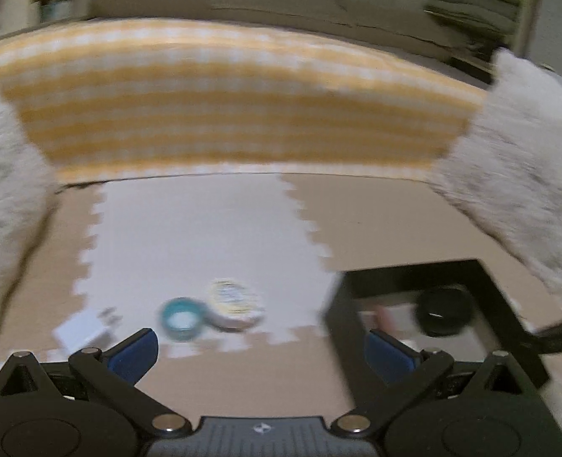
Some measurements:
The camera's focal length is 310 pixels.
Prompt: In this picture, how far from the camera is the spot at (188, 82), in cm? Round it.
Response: about 36 centimetres

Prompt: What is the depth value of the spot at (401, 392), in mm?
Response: about 69 millimetres

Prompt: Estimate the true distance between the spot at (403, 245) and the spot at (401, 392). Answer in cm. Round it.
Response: about 39 centimetres

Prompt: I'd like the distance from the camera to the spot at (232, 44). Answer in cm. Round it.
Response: about 35 centimetres

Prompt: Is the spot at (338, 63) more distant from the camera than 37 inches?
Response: no

